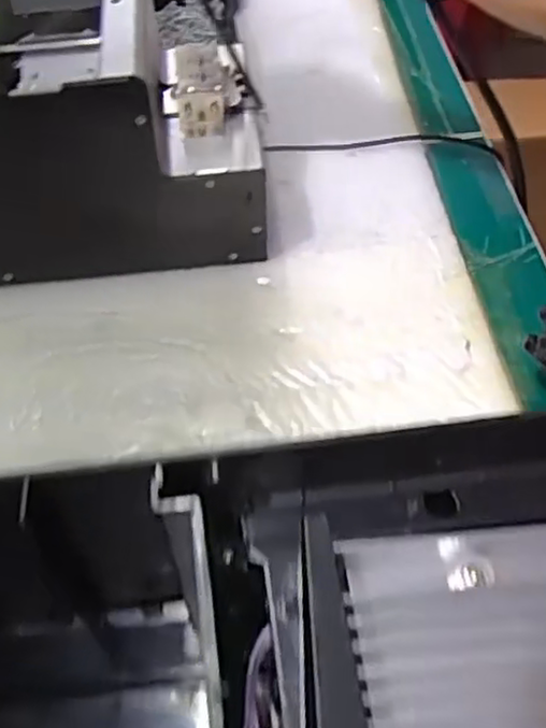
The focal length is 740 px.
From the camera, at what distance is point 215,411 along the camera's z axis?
39.0 cm

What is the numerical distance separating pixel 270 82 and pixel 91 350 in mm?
269

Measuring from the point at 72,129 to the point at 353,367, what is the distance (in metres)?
0.191

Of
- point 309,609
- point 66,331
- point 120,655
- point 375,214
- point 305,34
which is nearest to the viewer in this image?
point 309,609

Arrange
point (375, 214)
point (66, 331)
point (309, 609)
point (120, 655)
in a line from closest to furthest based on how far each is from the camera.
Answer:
point (309, 609)
point (120, 655)
point (66, 331)
point (375, 214)

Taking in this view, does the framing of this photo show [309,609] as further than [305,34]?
No

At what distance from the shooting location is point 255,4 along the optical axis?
1.975ft

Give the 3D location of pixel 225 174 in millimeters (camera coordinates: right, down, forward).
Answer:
(-25, -100, 382)

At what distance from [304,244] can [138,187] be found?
4.64 inches

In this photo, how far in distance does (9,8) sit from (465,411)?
33.8cm

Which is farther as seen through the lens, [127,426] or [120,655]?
[127,426]

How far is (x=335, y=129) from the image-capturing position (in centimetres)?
50.6

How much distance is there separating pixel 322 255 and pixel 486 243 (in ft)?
0.339

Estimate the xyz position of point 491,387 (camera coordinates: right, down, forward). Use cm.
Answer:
(10.9, 1.0, 38.7)

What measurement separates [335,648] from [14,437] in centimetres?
22.6

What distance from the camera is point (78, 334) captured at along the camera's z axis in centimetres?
41.6

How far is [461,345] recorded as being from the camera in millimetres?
404

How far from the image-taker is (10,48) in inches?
14.40

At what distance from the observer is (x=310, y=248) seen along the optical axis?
450 millimetres

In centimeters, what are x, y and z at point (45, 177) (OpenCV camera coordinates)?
(-12.0, -9.7, 37.3)

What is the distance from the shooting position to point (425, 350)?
1.334 feet

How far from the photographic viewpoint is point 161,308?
0.427 metres
